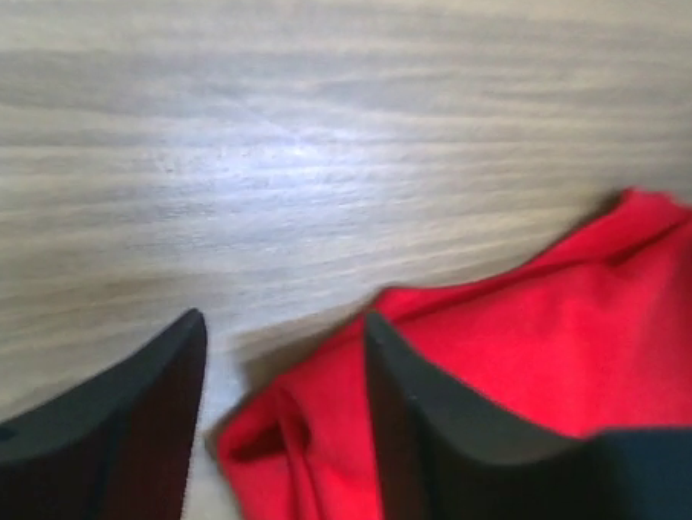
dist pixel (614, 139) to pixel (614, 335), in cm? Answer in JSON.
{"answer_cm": 8.4}
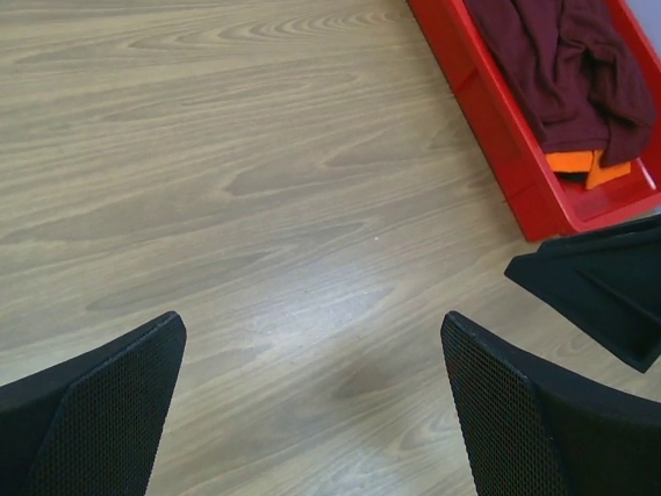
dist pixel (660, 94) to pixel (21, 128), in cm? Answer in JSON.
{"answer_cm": 73.9}
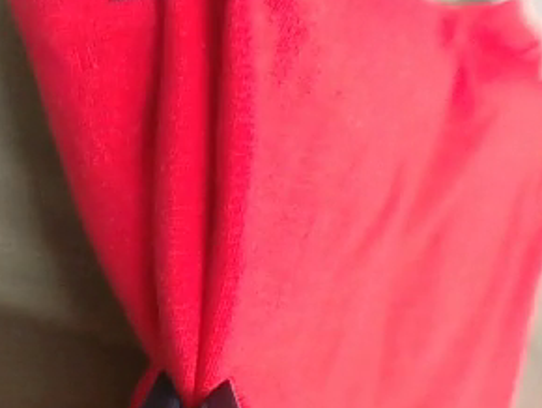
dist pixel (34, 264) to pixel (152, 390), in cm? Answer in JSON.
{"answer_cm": 5.6}
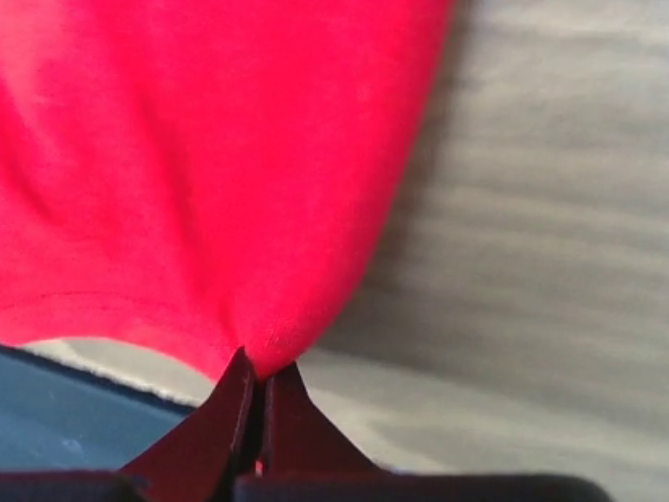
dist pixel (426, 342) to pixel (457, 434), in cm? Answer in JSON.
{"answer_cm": 3.0}
